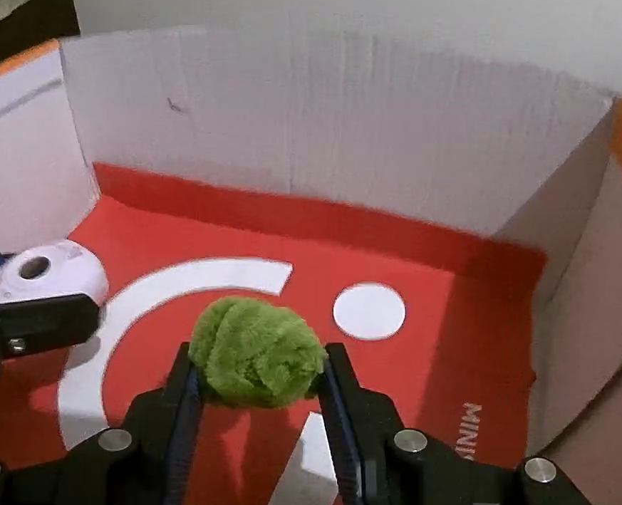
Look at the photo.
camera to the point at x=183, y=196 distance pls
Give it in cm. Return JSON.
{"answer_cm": 23.4}

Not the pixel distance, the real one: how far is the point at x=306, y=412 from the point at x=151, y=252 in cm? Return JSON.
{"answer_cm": 12.1}

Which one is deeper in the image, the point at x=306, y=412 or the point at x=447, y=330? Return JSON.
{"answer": "point at x=447, y=330"}

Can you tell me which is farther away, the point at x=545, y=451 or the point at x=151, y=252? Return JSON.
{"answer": "point at x=151, y=252"}

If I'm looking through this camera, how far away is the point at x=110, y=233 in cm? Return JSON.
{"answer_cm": 23.2}

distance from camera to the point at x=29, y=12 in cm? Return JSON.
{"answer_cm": 103.0}

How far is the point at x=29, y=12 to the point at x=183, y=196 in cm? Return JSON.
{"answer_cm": 135.0}

